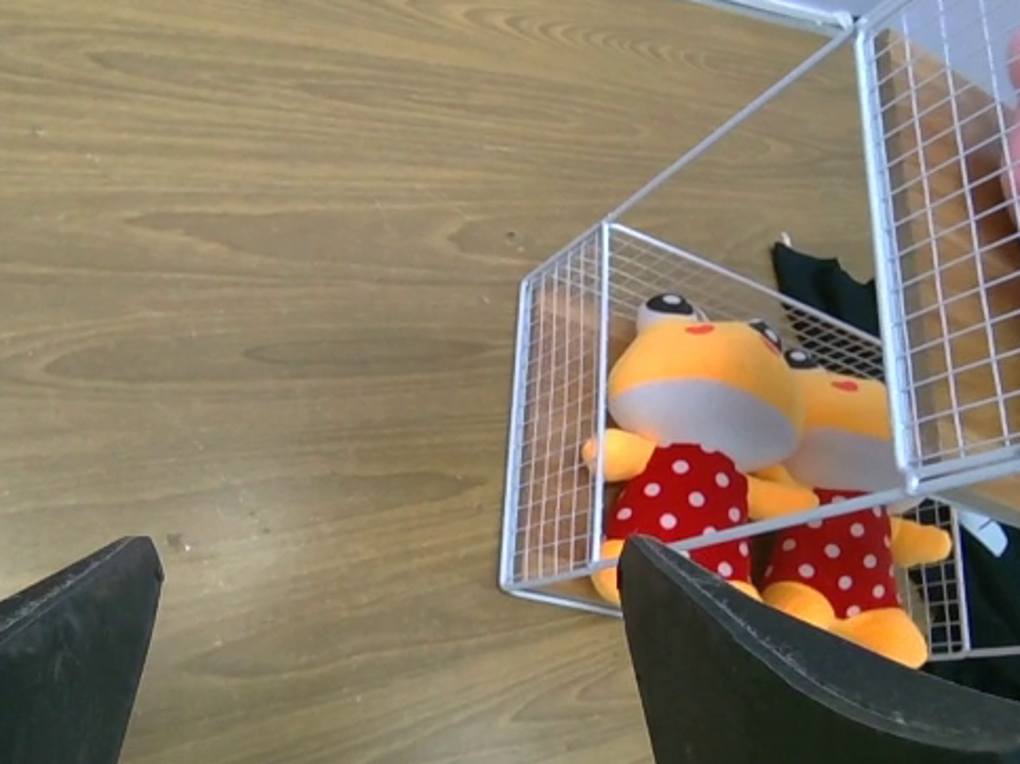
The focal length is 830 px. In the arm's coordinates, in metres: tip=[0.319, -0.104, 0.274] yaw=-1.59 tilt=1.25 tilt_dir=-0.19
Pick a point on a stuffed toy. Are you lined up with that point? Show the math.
Stuffed toy: pixel (702, 397)
Going straight down, the gripper lands at: (141, 664)
Error right in the picture: about 0.267 m
Error up in the picture: about 0.144 m
Picture right, in the arm's axes = (cos(yaw), sin(yaw)) = (cos(-1.59), sin(-1.59)) = (-0.019, -1.000)
Picture up, in the arm's axes = (-sin(yaw), cos(yaw)) = (1.000, -0.019)
Move = error right * picture right + error up * picture up = 0.267 * (-0.019, -1.000) + 0.144 * (1.000, -0.019) = (0.139, -0.270) m
Target = tip + move = (0.319, -0.104) + (0.139, -0.270) = (0.458, -0.374) m
Length of the move = sqrt(0.139^2 + (-0.270)^2) = 0.304 m
Lined up (within 0.02 m)? 0.304 >= 0.02, so no
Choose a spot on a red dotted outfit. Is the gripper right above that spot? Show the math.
Red dotted outfit: pixel (839, 556)
Going straight down, the gripper lands at: (141, 664)
Error right in the picture: about 0.381 m
Error up in the picture: about 0.069 m
Picture right, in the arm's axes = (cos(yaw), sin(yaw)) = (cos(-1.59), sin(-1.59)) = (-0.019, -1.000)
Picture up, in the arm's axes = (-sin(yaw), cos(yaw)) = (1.000, -0.019)
Move = error right * picture right + error up * picture up = 0.381 * (-0.019, -1.000) + 0.069 * (1.000, -0.019) = (0.062, -0.382) m
Target = tip + move = (0.319, -0.104) + (0.062, -0.382) = (0.381, -0.486) m
Length of the move = sqrt(0.062^2 + (-0.382)^2) = 0.387 m
Lined up (within 0.02 m)? 0.387 >= 0.02, so no
